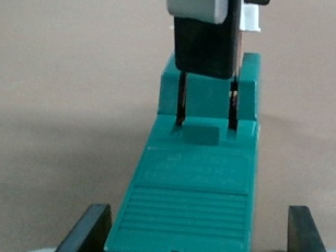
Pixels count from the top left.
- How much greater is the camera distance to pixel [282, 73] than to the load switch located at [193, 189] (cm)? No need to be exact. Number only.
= 12
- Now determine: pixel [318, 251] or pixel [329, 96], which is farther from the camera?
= pixel [329, 96]
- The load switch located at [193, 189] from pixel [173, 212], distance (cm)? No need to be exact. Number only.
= 1
